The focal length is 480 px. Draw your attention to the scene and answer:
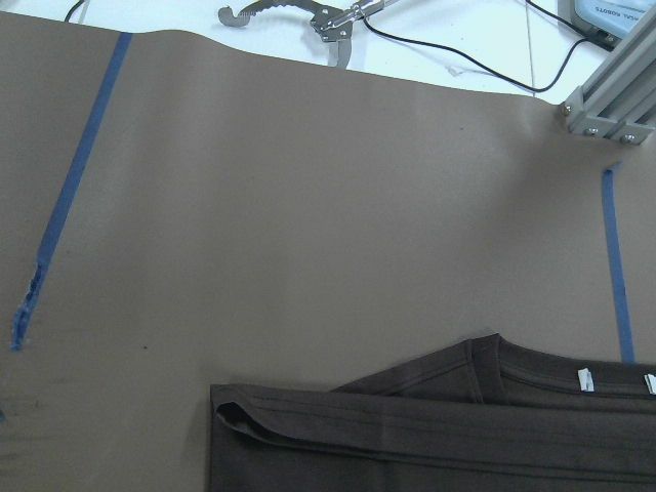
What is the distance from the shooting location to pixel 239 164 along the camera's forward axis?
350 mm

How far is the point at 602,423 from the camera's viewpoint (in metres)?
0.308

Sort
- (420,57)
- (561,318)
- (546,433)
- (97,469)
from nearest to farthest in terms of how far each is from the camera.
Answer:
(97,469)
(546,433)
(561,318)
(420,57)

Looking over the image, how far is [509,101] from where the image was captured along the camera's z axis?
40.4 centimetres

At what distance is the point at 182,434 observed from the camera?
27.8 centimetres

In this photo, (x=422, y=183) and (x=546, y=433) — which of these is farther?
(x=422, y=183)

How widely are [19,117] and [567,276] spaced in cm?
41.4

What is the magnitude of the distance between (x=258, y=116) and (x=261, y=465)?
0.247 meters

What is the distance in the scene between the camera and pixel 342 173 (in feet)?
1.177

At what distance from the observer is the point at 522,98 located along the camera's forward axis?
0.406m

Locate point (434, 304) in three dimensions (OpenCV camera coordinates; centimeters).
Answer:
(7.3, 3.9, 32.8)

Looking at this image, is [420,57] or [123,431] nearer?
[123,431]

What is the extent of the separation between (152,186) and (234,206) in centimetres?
5.9

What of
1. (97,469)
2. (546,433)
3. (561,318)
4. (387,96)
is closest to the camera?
(97,469)

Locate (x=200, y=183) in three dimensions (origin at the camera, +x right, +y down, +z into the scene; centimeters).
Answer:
(-9.1, -4.6, 34.1)

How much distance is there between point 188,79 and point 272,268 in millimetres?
170

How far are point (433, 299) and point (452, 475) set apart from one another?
109 millimetres

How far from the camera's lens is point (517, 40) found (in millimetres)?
588

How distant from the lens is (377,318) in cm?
31.9

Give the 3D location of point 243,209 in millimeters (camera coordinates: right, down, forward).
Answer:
(-60, -28, 337)

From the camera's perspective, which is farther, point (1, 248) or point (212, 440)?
point (1, 248)

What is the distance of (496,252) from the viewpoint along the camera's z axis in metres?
0.349

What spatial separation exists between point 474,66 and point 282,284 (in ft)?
1.305
